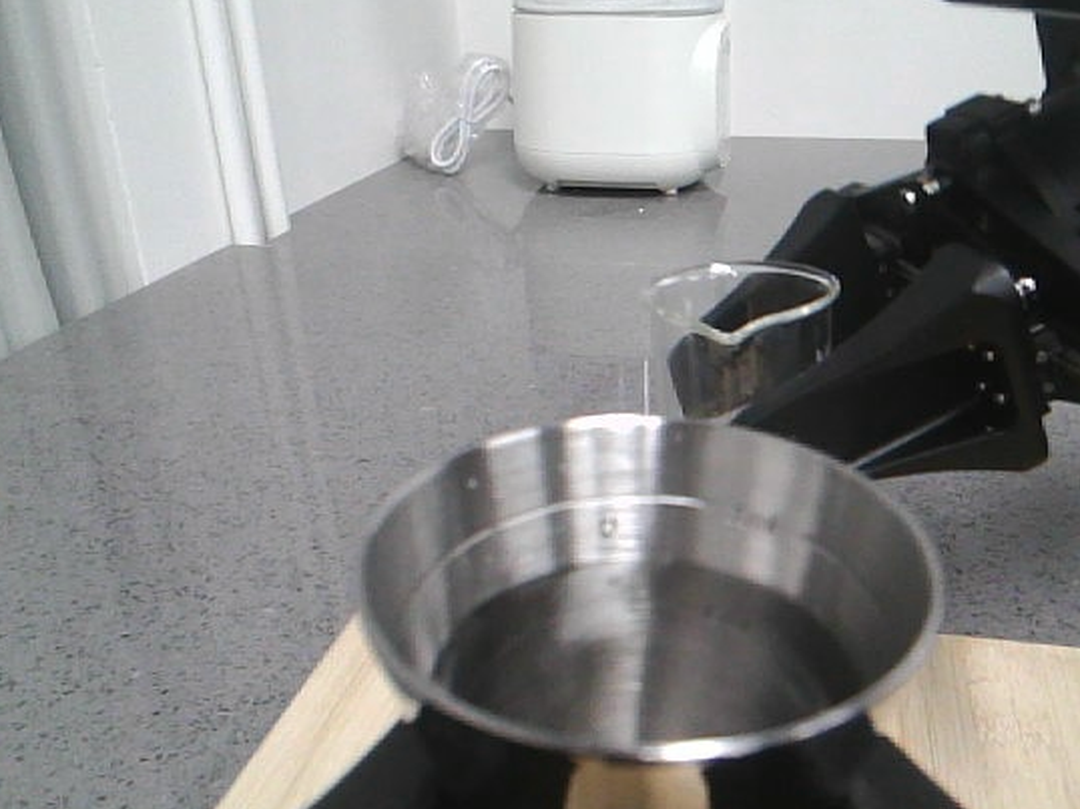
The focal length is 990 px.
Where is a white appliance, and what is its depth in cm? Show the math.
Pixel: (619, 71)
Opposite edges: (514, 92), (727, 92)
Span in pixels = 727 - 514 = 213 px
Physical span ≈ 20.5 cm
Distance from the camera = focal length × physical span / span in pixels = 990 × 20.5 / 213 = 95.3 cm
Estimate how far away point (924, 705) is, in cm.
29.4
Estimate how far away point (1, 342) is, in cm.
60.0
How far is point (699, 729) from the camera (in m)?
0.115
